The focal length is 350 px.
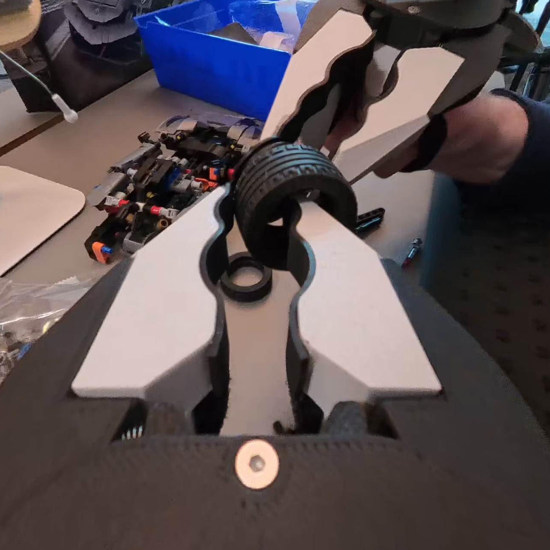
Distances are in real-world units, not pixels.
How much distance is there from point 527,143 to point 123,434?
31.4 cm

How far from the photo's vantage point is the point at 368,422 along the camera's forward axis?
6.9 cm

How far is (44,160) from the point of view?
0.395m

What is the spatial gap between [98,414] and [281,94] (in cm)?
13.9

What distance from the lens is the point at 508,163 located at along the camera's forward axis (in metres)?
0.265

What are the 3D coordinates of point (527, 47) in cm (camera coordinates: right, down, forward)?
(31.4, -29.1, 41.2)

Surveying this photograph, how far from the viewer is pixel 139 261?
0.091 m

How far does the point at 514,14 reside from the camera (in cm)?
42.4

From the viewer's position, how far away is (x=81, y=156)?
0.401 m

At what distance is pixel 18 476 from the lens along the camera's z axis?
55 mm

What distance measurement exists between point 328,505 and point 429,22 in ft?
0.642

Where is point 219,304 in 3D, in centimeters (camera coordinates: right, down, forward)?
(-1.4, 0.6, 8.1)

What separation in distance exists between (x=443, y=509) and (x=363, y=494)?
1.0 cm

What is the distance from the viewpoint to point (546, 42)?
251.5 centimetres

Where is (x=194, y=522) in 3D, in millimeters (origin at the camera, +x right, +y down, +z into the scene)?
(-11, 30, 49)

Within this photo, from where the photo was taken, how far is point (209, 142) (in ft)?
1.150
